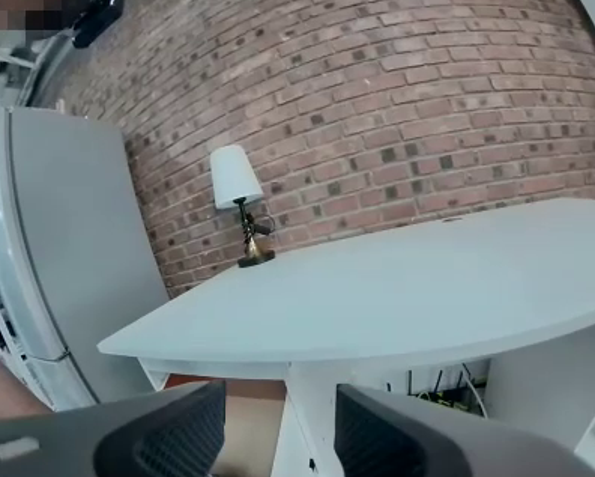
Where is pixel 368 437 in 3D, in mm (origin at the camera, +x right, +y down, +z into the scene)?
(26, 65, 58)

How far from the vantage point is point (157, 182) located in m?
0.893

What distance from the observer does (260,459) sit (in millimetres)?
272

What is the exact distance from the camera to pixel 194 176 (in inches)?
33.31

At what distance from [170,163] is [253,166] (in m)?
0.380

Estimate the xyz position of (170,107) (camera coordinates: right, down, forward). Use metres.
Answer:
(-0.510, -0.560, 0.821)

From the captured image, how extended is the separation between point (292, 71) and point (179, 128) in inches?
19.05

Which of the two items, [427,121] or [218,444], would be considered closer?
[218,444]

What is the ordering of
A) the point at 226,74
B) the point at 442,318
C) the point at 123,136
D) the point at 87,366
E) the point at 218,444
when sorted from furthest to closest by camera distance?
1. the point at 123,136
2. the point at 226,74
3. the point at 87,366
4. the point at 442,318
5. the point at 218,444

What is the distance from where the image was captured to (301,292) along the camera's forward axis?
13.18 inches

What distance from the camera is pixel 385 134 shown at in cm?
67.8

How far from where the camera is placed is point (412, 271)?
29.8 centimetres

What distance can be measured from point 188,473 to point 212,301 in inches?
15.05

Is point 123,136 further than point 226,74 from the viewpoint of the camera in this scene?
Yes

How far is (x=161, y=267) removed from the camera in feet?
3.154

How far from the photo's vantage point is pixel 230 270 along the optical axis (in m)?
0.733

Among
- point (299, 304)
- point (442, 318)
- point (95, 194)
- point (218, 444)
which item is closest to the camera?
point (218, 444)

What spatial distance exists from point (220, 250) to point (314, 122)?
57.7 centimetres

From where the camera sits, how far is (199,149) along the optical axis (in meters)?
0.823

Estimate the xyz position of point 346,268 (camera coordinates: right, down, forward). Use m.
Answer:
(0.087, 0.052, 0.400)

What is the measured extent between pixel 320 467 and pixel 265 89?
3.339 ft

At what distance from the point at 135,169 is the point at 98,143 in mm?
222

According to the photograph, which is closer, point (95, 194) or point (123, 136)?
point (95, 194)
